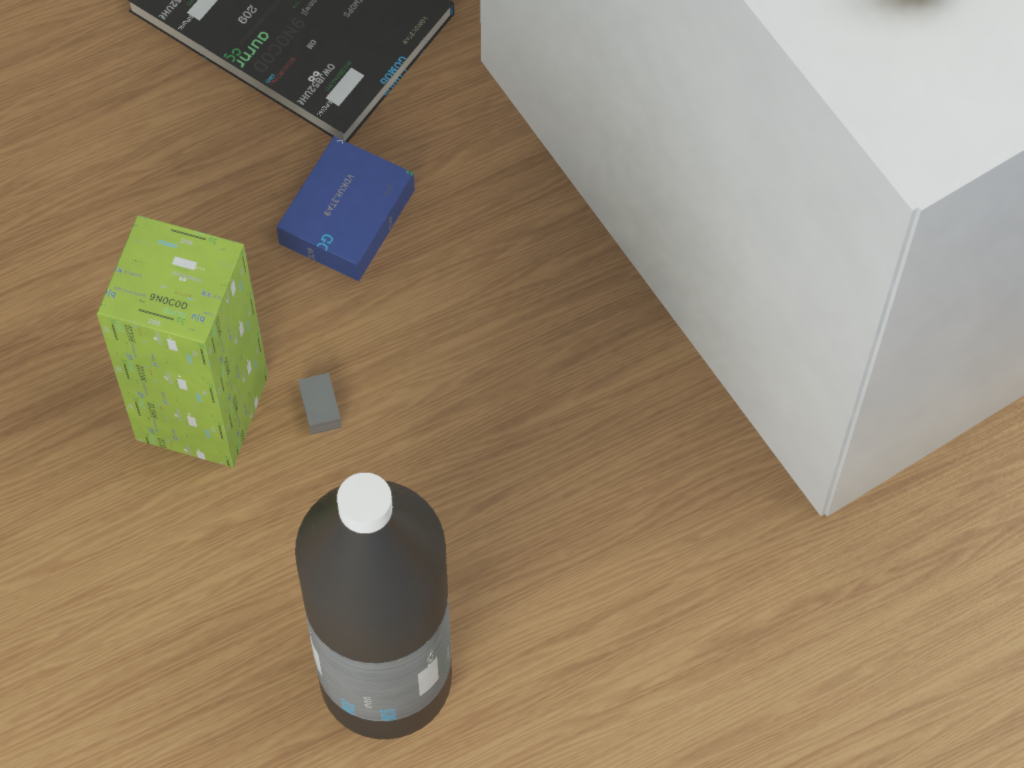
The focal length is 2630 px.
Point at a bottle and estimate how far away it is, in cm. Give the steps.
Location: (377, 605)
Opposite edges: (305, 610), (448, 601)
Span in pixels = √((448 - 305)² + (610 - 601)²) = 143 px
True span ≈ 8.6 cm
Distance = focal length · true span / span in pixels = 2630 · 8.6 / 143 = 158.2 cm
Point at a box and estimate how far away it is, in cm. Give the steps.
Location: (346, 208)
Opposite edges: (314, 260), (377, 156)
Span in pixels = √((377 - 314)² + (260 - 156)²) = 122 px
True span ≈ 8.9 cm
Distance = focal length · true span / span in pixels = 2630 · 8.9 / 122 = 191.9 cm
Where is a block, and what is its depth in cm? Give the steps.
Location: (319, 403)
Opposite edges: (313, 376), (326, 430)
Span in pixels = √((326 - 313)² + (430 - 376)²) = 56 px
True span ≈ 4.0 cm
Distance = focal length · true span / span in pixels = 2630 · 4.0 / 56 = 187.9 cm
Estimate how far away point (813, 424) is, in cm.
170.9
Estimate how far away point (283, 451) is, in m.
1.81
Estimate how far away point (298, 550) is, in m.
1.53
